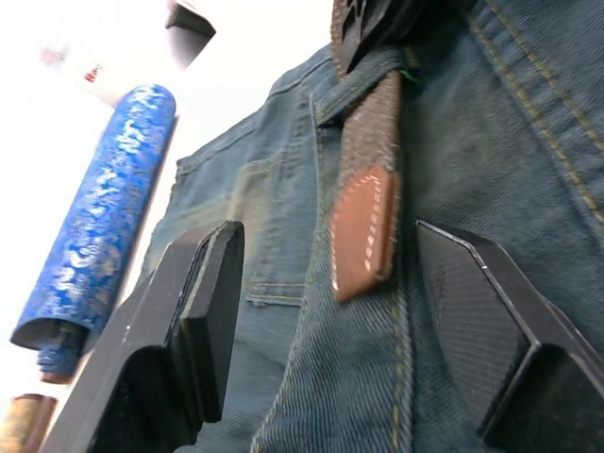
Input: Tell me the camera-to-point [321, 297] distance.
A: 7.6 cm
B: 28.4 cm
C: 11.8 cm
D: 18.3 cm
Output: C
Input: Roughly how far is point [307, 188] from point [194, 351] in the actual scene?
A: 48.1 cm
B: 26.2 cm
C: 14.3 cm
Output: C
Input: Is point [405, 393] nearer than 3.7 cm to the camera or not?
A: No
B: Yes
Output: A
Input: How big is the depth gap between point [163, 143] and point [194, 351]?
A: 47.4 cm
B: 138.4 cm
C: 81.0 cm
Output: A
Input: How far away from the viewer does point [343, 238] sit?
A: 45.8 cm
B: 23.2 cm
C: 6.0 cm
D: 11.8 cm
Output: D
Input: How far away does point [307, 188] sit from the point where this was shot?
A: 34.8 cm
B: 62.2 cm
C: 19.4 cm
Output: C
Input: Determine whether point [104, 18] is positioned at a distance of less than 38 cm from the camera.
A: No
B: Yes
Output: A
